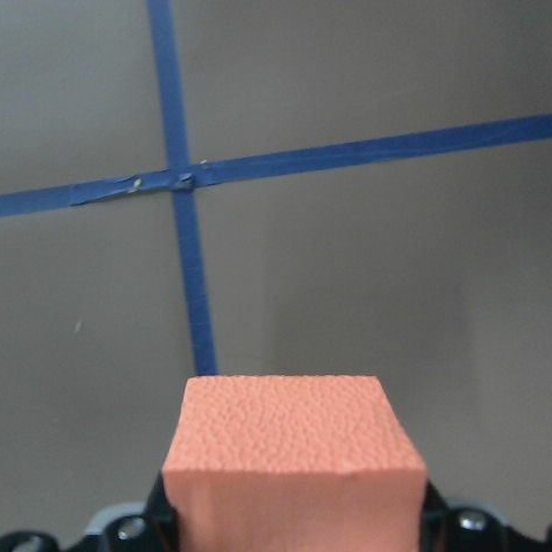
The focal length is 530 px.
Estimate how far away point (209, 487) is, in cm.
12.5
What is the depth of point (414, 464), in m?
0.126
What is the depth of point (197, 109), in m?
0.232
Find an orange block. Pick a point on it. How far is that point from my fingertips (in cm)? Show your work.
Where the fingertips would meet: pixel (284, 470), depth ≈ 16.0 cm
Orange block: pixel (284, 462), depth ≈ 12.7 cm
Forward = object depth - fingertip depth = 12.7 - 16.0 = -3.3 cm
Right of the fingertips ≈ -0.3 cm
Down from the fingertips ≈ -1.4 cm
Total distance = √(forward² + right² + down²) = √((-3.3)² + (-0.3)² + (-1.4)²) = 3.6 cm
